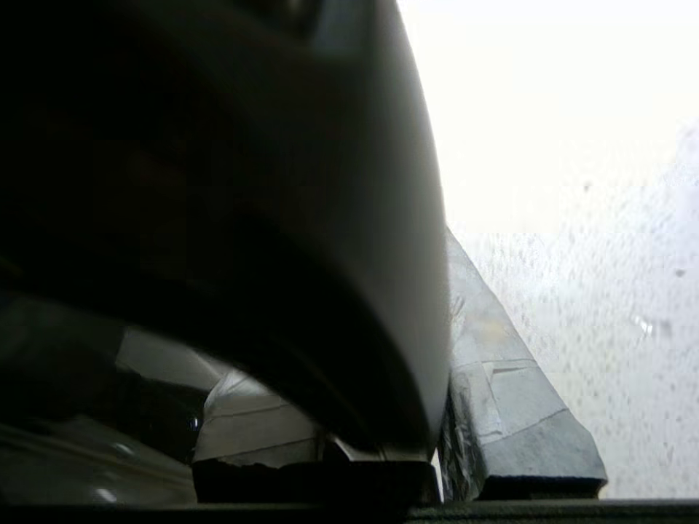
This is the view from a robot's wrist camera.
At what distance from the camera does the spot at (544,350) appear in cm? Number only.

29.6

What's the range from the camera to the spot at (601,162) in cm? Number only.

36.5

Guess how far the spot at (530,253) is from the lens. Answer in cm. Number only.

32.9

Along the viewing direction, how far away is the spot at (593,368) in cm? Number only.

28.9

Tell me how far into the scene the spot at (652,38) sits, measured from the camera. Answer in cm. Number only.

43.1

